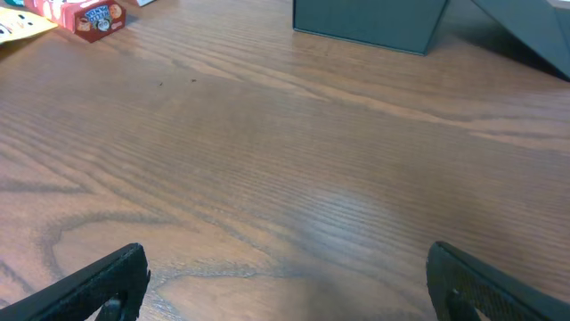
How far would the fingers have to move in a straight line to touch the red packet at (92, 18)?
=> 44.5 centimeters
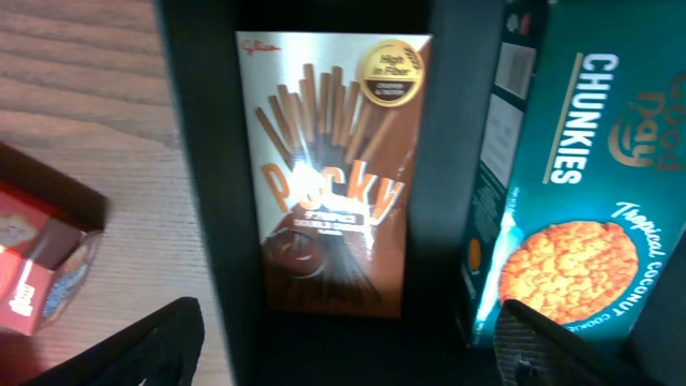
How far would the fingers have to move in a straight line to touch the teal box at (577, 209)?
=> 10.4 centimeters
